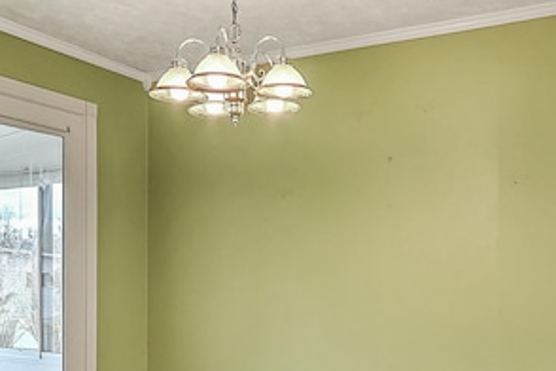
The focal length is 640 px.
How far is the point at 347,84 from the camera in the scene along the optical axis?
171 inches

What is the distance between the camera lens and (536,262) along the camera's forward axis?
355 centimetres

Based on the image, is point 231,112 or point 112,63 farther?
point 112,63

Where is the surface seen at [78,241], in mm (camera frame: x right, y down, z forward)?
(-1380, 407, 4579)

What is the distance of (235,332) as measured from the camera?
15.1 feet

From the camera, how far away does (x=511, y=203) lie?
3.67 m

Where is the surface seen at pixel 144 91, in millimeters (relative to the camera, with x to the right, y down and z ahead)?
(-1030, -710, 5282)

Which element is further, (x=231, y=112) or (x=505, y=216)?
(x=505, y=216)

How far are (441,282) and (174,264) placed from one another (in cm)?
213

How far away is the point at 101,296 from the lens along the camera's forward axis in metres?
4.72

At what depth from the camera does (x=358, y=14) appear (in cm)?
392

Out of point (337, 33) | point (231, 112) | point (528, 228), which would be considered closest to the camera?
point (231, 112)

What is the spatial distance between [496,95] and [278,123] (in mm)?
1522

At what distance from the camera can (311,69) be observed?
451cm

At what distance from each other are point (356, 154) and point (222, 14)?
3.89 feet

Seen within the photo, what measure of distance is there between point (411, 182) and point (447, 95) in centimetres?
57

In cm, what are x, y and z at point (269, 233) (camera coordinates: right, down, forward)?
(-5, 35, 455)

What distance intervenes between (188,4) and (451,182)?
1.85 metres

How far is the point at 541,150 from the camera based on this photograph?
363cm

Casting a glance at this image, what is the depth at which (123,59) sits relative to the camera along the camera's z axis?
193 inches

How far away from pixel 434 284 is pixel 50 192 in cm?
262

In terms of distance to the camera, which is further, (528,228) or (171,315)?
(171,315)

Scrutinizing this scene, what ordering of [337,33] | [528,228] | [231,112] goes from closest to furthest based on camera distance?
[231,112], [528,228], [337,33]
